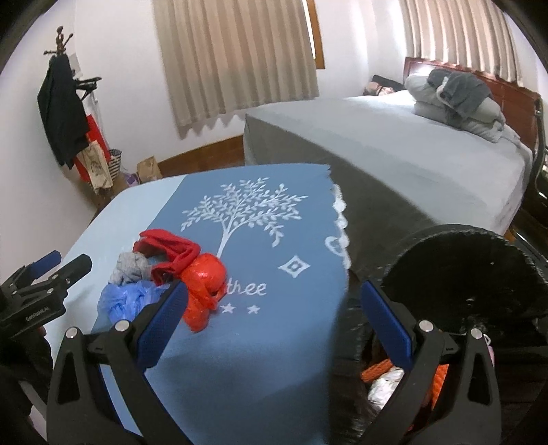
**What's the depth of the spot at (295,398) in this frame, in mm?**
Depth: 122 mm.

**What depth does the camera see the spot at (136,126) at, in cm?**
Roughly 157.4 cm from the viewpoint.

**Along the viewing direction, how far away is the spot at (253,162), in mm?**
1660 mm.

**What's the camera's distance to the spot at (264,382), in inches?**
About 5.4 in.

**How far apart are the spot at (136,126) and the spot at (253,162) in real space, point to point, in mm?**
My estimate is 1301 mm.

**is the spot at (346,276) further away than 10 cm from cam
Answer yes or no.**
Yes

